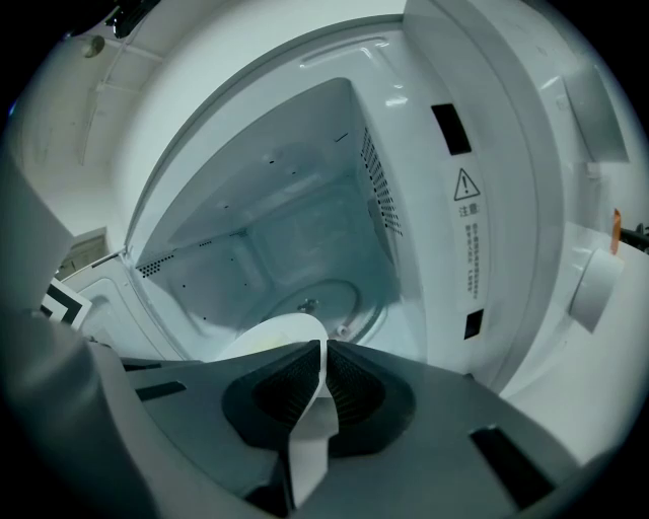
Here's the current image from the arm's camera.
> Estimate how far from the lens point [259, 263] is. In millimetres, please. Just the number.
377
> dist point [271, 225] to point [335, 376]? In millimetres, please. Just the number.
329
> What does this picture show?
A gripper with its tips at a pale, round-edged dish reaches toward the empty interior of an open white microwave.
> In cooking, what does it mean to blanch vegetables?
Boil briefly, then cool in ice water
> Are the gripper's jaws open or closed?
The jaws are closed or nearly closed, with their tips together.
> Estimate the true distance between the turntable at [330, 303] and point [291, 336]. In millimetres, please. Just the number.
97
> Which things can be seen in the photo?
An open white microwave with a warning label and knobs, a pale round-edged dish, and a grey gripper are in view.
